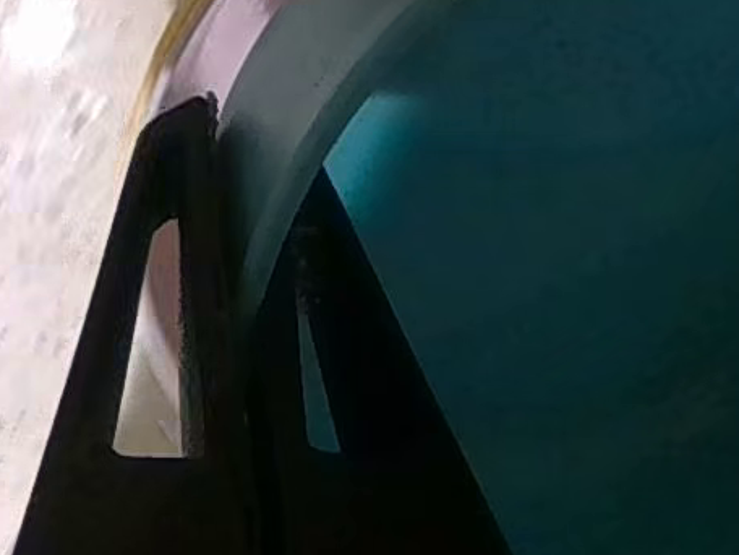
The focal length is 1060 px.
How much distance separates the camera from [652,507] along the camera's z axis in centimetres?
19.3

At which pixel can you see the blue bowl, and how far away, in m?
[697,239], 0.195 m

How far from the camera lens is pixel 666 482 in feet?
0.64

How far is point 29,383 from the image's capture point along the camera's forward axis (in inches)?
9.86

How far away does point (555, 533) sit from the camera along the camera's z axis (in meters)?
0.19

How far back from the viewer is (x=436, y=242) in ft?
0.61

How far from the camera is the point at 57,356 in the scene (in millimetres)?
247

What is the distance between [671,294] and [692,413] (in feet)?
0.07

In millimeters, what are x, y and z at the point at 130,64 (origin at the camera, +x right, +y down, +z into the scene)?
(-49, -44, 211)

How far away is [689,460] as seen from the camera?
196 millimetres

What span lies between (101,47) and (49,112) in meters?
0.02

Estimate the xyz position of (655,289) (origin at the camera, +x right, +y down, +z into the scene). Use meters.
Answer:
(0.047, 0.002, 0.197)

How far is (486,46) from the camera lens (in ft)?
0.56

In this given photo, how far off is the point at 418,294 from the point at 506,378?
0.02 meters
